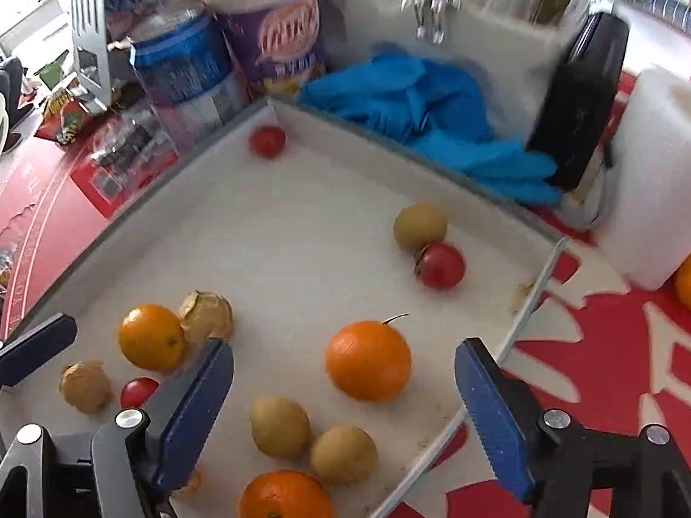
1. A rope from the camera is just long enough to reach the orange at column 283, row 507. Would it reach the red cherry tomato at column 438, row 269 too?
no
2. If someone behind the camera can't find the orange at column 283, row 507, should I say check to the right or left of the paper roll?
left
3. Sorting the red cherry tomato at column 438, row 269 and the paper roll by pixel x in ascending order, which comes first, the paper roll or the red cherry tomato at column 438, row 269?
the red cherry tomato
4. From the camera's view, does putting your hand on the left side of the orange at column 283, row 507 and pushing move the orange at column 283, row 507 toward the red cherry tomato at column 438, row 269?
yes
